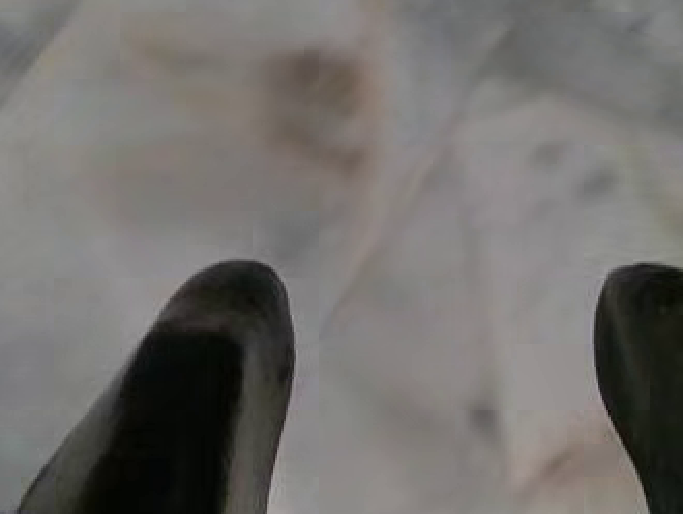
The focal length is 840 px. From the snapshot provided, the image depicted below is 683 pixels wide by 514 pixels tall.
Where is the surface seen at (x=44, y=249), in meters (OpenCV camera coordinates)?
(-0.235, -0.006, 0.657)

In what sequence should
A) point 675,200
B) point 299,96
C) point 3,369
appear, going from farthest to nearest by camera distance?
1. point 675,200
2. point 299,96
3. point 3,369

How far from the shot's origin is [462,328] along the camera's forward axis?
70.9 cm

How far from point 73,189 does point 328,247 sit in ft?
0.693

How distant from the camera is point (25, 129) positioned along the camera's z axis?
2.193 feet

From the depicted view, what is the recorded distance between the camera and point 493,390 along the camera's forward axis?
70.6 cm

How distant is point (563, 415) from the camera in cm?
71.4

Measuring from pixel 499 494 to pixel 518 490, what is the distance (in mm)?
16

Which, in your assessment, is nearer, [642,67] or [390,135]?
[390,135]

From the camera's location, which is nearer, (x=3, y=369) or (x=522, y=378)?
(x=3, y=369)

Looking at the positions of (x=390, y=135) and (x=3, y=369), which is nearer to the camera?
(x=3, y=369)

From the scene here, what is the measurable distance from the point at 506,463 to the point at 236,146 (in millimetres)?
344

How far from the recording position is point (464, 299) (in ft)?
2.338

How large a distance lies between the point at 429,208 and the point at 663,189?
0.242 m

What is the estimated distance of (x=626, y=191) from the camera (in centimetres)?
78.0

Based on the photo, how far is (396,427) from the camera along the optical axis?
0.688 meters

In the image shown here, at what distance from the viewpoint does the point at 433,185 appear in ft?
2.370

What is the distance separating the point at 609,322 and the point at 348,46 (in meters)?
0.654

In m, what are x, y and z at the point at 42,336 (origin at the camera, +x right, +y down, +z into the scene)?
(-0.233, 0.062, 0.648)

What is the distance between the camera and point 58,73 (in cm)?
67.9

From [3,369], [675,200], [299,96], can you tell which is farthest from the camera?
[675,200]

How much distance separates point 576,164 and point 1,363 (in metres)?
0.520

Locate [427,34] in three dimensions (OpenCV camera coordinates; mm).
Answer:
(76, -200, 748)
